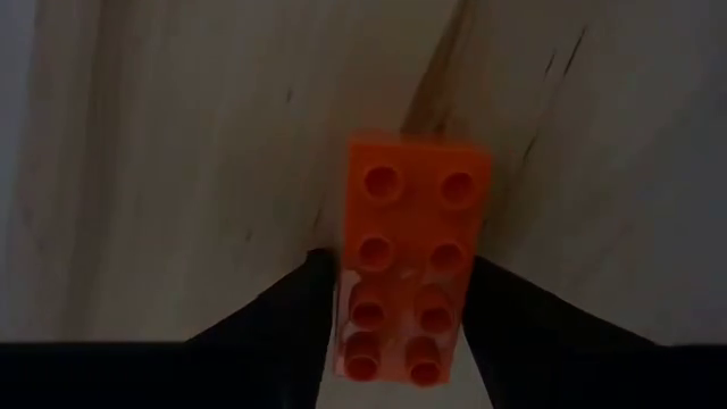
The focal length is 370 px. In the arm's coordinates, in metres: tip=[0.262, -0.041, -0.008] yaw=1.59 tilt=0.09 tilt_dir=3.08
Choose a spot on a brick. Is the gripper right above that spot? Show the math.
Brick: at (410, 258)
Where the gripper would land: (400, 271)
Gap right in the image ≈ 0.000 m
Gap up in the image ≈ 0.013 m
Image right, in the arm's axes = (cos(yaw), sin(yaw)) = (cos(1.59), sin(1.59)) = (-0.019, 1.000)
Image up, in the arm's axes = (-sin(yaw), cos(yaw)) = (-1.000, -0.019)
Move = gap right × image right + gap up × image up = 0.000 × (-0.019, 1.000) + 0.013 × (-1.000, -0.019) = (-0.013, 0.000) m
New position = tip + move = (0.262, -0.041) + (-0.013, 0.000) = (0.249, -0.041) m
Distance to move = √((-0.013)² + 0.000²) = 0.013 m
Lined up (within 0.02 m)? 0.013 < 0.02, so yes
